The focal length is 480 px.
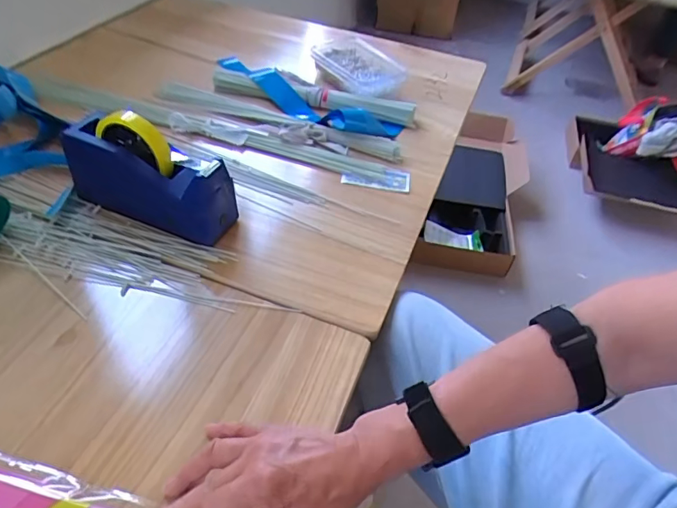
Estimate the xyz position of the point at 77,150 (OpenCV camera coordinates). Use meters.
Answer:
(-0.308, -0.122, 0.571)

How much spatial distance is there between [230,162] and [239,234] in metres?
0.147

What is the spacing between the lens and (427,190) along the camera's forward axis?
0.697 metres

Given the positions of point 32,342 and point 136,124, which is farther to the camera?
point 136,124

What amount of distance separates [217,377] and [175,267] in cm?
15.1

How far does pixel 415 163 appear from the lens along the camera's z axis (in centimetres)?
74.1

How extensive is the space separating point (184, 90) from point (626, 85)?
5.753 ft

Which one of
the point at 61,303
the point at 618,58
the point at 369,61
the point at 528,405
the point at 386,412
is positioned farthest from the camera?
the point at 618,58

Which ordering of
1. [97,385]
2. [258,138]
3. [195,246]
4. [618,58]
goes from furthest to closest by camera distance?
[618,58], [258,138], [195,246], [97,385]

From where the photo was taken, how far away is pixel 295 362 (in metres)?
0.506

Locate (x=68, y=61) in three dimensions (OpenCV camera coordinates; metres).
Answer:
(-0.554, -0.394, 0.993)

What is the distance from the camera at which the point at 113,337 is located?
499mm

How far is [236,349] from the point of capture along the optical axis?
1.660 feet

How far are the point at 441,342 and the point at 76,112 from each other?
0.673 metres

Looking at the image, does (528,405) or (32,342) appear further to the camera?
(32,342)

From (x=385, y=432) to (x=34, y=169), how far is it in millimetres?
586

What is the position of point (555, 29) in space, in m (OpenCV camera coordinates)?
(0.880, -0.909, 1.961)

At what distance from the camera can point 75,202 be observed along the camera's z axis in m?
0.615

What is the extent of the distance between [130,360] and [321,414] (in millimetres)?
199

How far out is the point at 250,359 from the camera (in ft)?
1.637

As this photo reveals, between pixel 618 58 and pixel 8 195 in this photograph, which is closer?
pixel 8 195

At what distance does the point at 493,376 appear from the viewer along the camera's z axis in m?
0.347

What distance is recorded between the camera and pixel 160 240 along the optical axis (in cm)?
58.1
